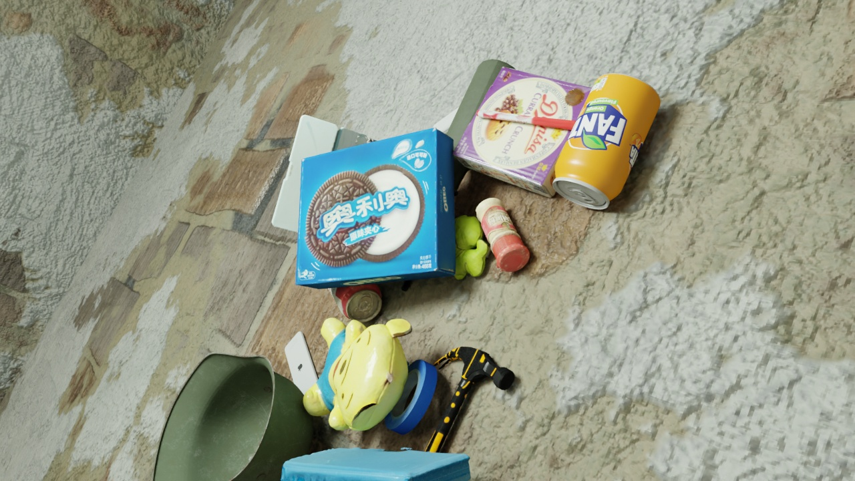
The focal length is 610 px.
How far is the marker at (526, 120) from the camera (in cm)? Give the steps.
Edge pixels: (478, 114), (573, 125)
Real size parallel to the image plane ≈ 12.2 cm
Apparent size = sqrt((573 - 478)^2 + (125 - 114)^2) = 96 px
Depth = focal length * real size / apparent size = 610 * 12.2 / 96 = 77.5 cm
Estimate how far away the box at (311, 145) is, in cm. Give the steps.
Edge pixels: (329, 122), (294, 232)
Real size parallel to the image plane ≈ 20.0 cm
Apparent size = sqrt((329 - 294)^2 + (232 - 122)^2) = 115 px
Depth = focal length * real size / apparent size = 610 * 20.0 / 115 = 106.1 cm
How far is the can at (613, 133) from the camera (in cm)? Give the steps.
Edge pixels: (634, 77), (576, 203)
Real size parallel to the image plane ≈ 15.9 cm
Apparent size = sqrt((634 - 576)^2 + (203 - 77)^2) = 139 px
Depth = focal length * real size / apparent size = 610 * 15.9 / 139 = 69.8 cm
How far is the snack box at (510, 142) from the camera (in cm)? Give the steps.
Edge pixels: (538, 75), (502, 181)
Real size parallel to the image plane ≈ 14.7 cm
Apparent size = sqrt((538 - 502)^2 + (181 - 75)^2) = 112 px
Depth = focal length * real size / apparent size = 610 * 14.7 / 112 = 80.1 cm
